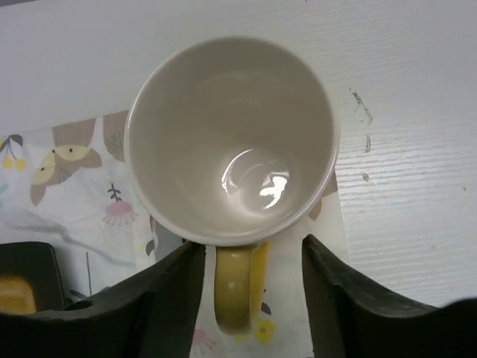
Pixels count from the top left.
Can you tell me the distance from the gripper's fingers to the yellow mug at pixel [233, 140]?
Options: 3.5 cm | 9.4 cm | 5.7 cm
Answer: 5.7 cm
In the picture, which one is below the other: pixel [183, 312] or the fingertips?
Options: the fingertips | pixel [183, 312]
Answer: pixel [183, 312]
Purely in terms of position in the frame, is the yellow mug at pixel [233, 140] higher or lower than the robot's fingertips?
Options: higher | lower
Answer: higher
